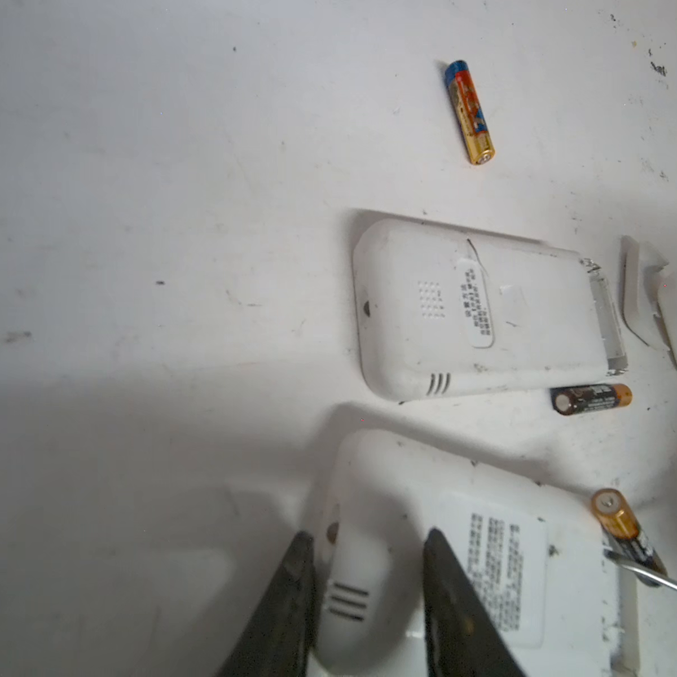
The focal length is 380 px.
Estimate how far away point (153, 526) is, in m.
0.086
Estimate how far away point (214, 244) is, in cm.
10.5
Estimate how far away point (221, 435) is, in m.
0.096
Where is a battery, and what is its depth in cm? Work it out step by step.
Position in the image: (456, 76)
Endpoints: (452, 62), (484, 162)
Size in the image = √((484 - 452)² + (162 - 62)²) = 105 px
Physical size ≈ 4.3 cm
Distance = focal length × physical size / size in the image = 380 × 4.3 / 105 = 15.6 cm
